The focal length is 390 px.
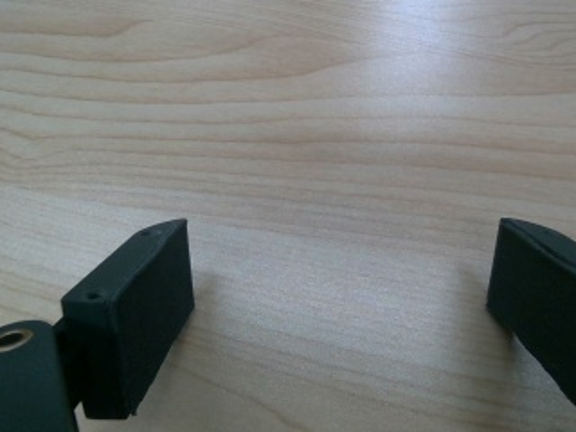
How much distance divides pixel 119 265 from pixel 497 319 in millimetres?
91

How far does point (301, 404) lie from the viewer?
92 mm

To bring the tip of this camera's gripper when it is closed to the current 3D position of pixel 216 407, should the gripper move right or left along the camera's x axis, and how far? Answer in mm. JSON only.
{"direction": "left", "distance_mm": 32}

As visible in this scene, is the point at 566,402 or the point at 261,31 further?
the point at 261,31

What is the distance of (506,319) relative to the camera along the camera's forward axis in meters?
0.090

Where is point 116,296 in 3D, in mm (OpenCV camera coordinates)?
(-26, 12, 62)

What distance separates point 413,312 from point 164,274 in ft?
0.208

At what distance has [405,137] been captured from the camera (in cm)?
12.9

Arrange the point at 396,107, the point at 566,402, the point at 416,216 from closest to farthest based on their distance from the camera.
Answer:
the point at 566,402 < the point at 416,216 < the point at 396,107

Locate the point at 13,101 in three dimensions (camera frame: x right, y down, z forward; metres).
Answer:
(-0.098, -0.041, 0.145)

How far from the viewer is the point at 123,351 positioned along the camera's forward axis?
63 mm

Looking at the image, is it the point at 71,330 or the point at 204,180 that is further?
the point at 204,180

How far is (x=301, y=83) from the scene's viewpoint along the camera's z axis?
14.3 centimetres

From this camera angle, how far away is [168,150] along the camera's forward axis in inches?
5.16

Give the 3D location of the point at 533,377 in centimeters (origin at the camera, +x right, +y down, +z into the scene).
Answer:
(6.0, 4.0, 9.2)

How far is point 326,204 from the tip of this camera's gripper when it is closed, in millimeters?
12

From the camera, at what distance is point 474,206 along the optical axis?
11.6cm

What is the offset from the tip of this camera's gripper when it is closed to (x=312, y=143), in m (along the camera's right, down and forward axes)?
(-0.007, -0.031, 0.018)

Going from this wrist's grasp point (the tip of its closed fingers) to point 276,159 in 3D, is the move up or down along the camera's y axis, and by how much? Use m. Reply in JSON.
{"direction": "up", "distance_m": 0.025}

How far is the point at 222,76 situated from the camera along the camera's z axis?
5.78 inches

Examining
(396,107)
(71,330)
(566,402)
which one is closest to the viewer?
(71,330)

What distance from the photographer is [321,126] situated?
0.133 metres

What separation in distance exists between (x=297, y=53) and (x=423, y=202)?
78 mm

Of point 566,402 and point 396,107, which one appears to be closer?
point 566,402

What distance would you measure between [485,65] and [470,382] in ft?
0.378

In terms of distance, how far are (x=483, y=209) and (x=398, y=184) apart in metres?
0.026

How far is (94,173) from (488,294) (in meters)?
0.123
